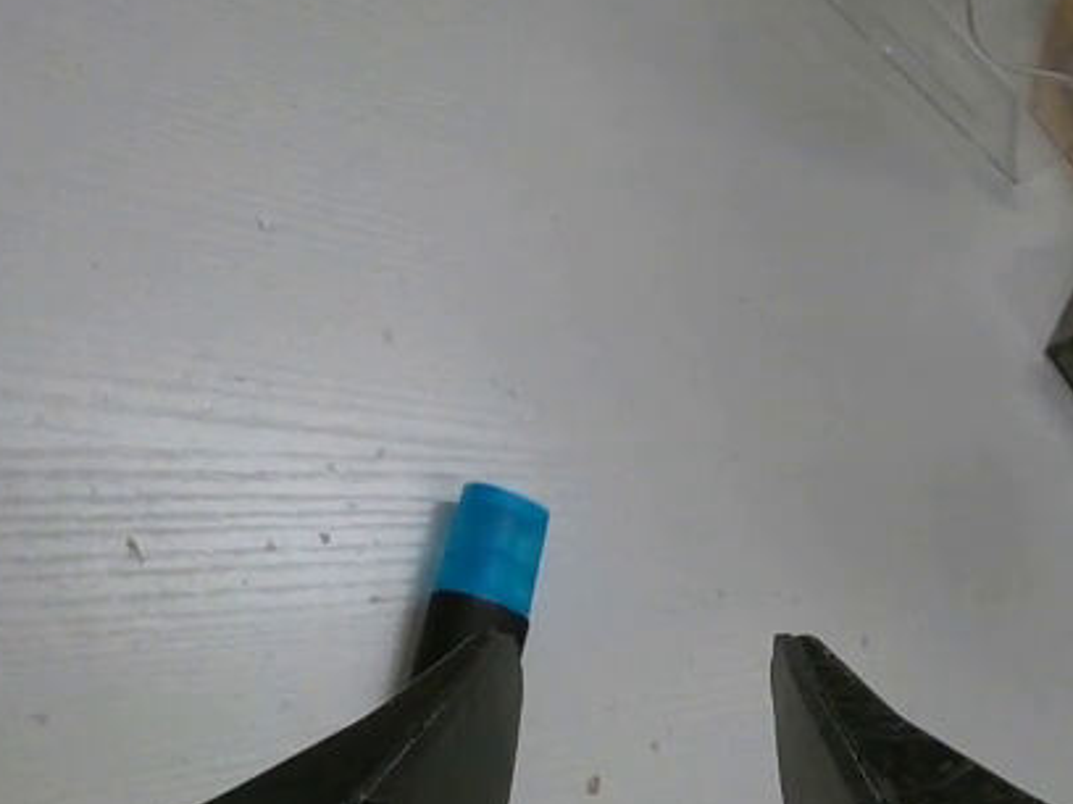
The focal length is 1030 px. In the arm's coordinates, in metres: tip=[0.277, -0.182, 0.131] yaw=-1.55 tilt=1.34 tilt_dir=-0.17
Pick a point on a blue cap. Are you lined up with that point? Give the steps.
Blue cap: pixel (493, 553)
Spot straight below the gripper: (326, 769)
Offset right in the image ≈ 0.030 m
Offset up in the image ≈ 0.056 m
Image right, in the arm's axes = (cos(yaw), sin(yaw)) = (cos(-1.55), sin(-1.55)) = (0.021, -1.000)
Image up, in the arm's axes = (-sin(yaw), cos(yaw)) = (1.000, 0.021)
Move = offset right · image right + offset up · image up = 0.030 · (0.021, -1.000) + 0.056 · (1.000, 0.021) = (0.057, -0.029) m
Target = tip + move = (0.277, -0.182) + (0.057, -0.029) = (0.334, -0.211) m
Length of the move = √(0.057² + (-0.029)²) = 0.064 m
Lined up (within 0.02 m)? 0.064 ≥ 0.02, so no
